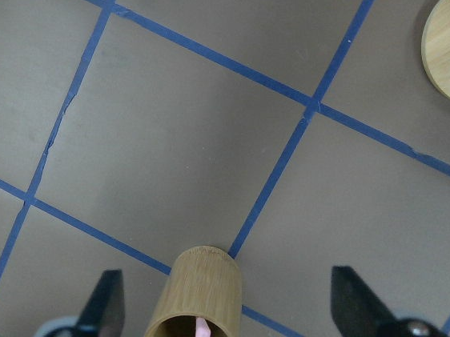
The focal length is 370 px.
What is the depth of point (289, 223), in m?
0.41
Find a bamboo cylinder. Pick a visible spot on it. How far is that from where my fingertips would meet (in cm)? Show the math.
Where the fingertips would meet: pixel (225, 279), depth ~ 16.0 cm
Bamboo cylinder: pixel (204, 284), depth ~ 33.6 cm
Ahead = object depth - fingertip depth = 33.6 - 16.0 = 17.6 cm
Right of the fingertips ~ -0.6 cm
Down from the fingertips ~ 6.9 cm
Total distance = sqrt(ahead**2 + right**2 + down**2) = sqrt(17.6**2 + (-0.6)**2 + 6.9**2) = 18.9 cm
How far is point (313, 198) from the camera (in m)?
0.40
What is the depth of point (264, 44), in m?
0.38
